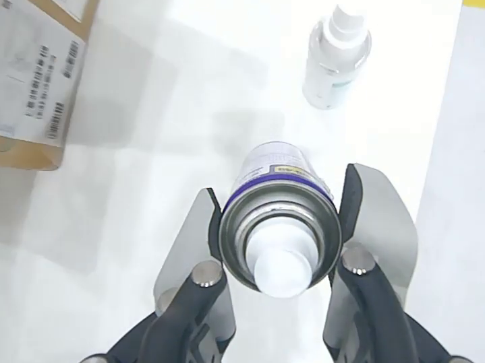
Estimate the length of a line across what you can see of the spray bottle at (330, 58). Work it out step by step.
Physical size ≈ 3.6 cm
Edges: (308, 50), (361, 69)
Size in pixels = √((361 − 308)² + (69 − 50)²) = 56 px
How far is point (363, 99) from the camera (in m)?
0.300
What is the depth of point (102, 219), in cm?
30.4
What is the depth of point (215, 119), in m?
0.301
